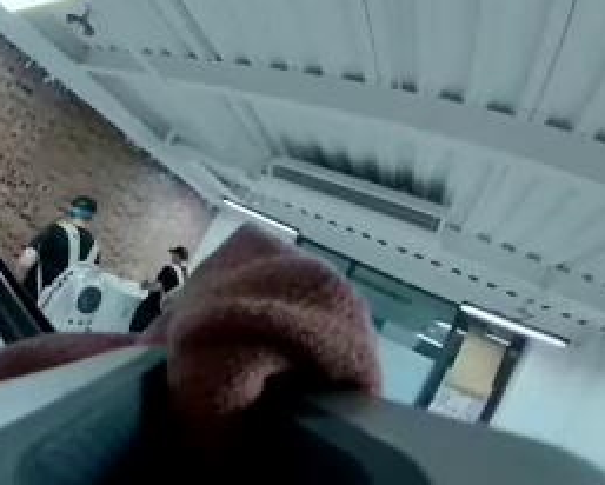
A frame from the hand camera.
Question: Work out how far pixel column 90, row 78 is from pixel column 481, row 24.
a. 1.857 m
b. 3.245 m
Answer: b.

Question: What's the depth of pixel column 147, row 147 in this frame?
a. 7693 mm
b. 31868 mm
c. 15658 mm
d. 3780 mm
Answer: d.

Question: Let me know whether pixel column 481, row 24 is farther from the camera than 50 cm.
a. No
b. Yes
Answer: b.

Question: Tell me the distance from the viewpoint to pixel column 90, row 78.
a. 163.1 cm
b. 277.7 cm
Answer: b.

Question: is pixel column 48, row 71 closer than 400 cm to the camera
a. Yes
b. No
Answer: a.

